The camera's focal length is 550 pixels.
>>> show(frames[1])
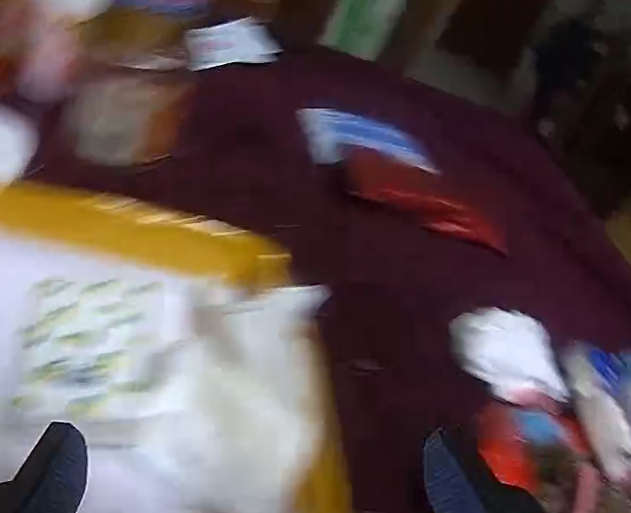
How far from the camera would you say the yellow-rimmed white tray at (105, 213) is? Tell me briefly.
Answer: Close to 253 millimetres.
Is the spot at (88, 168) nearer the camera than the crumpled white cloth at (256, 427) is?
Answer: No
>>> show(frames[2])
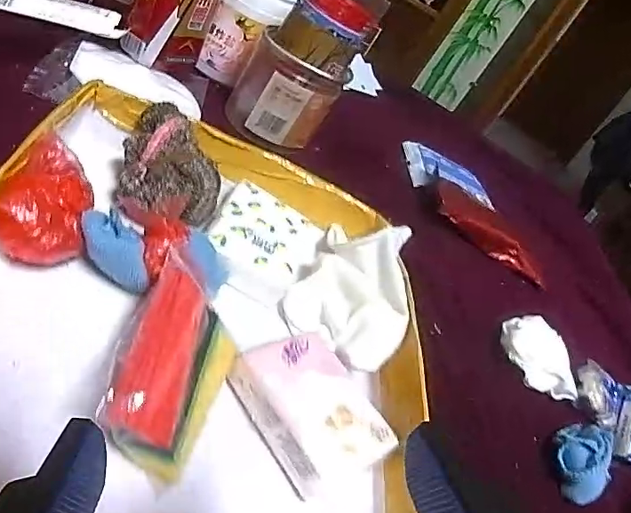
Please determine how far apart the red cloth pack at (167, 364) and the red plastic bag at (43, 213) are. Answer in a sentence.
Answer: My estimate is 93 millimetres.
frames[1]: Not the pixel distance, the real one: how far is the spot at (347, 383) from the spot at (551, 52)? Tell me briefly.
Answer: ~3299 millimetres
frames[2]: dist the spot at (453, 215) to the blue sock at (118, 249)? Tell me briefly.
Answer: Somewhere around 362 millimetres.
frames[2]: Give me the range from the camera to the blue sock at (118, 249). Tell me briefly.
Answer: Estimated at 242 millimetres.
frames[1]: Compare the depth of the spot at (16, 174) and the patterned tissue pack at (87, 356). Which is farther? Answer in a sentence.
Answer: I think the spot at (16, 174).
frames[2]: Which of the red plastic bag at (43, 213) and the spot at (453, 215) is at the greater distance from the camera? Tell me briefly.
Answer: Looks like the spot at (453, 215).
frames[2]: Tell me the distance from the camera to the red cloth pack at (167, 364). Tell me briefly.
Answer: Roughly 209 millimetres from the viewpoint.
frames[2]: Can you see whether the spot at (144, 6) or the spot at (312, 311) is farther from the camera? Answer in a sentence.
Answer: The spot at (144, 6) is further away.
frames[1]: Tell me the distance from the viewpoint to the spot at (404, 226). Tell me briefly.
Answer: Estimated at 445 millimetres.
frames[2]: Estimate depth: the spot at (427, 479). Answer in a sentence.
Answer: It's about 104 millimetres away.
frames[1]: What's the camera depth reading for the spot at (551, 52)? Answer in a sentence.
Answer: The camera is 2950 millimetres from the spot at (551, 52).
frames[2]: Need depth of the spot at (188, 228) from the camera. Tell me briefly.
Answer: Estimated at 259 millimetres.
